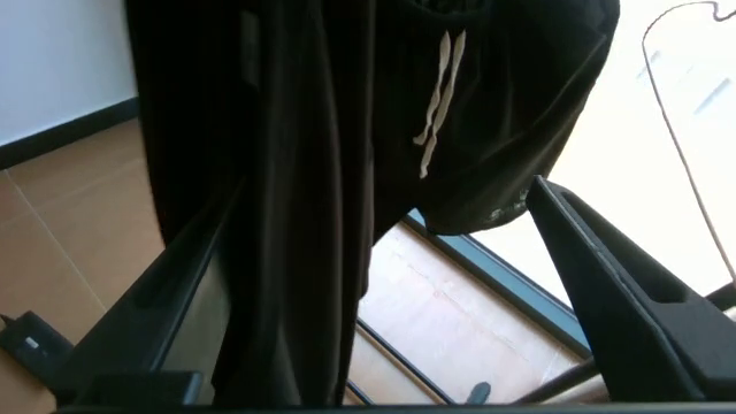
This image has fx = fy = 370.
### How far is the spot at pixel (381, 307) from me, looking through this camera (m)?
It's roughly 1.255 metres from the lens.

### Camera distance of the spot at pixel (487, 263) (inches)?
Around 54.0 inches.

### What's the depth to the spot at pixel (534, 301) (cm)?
About 129.8 centimetres from the camera.

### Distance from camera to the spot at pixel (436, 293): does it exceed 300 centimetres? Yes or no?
no

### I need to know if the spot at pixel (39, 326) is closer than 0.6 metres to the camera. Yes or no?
no

